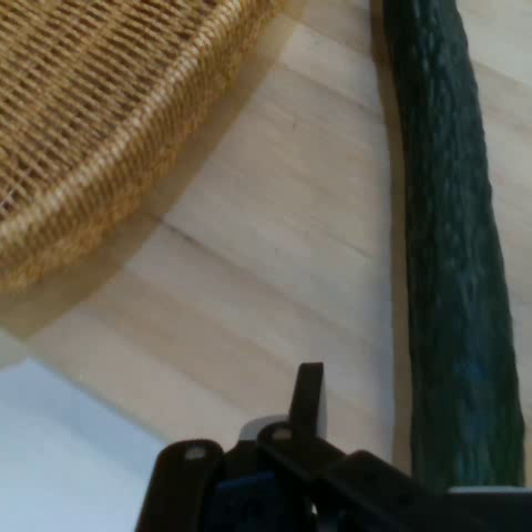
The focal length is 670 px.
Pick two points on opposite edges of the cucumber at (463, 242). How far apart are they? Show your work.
True size ≈ 3.4 cm
Edges: (407, 246), (499, 240)
Size in the image = √((499 − 407)² + (246 − 240)²) = 92 px
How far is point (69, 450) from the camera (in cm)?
25.4
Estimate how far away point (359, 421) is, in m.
0.254
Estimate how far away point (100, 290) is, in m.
0.272
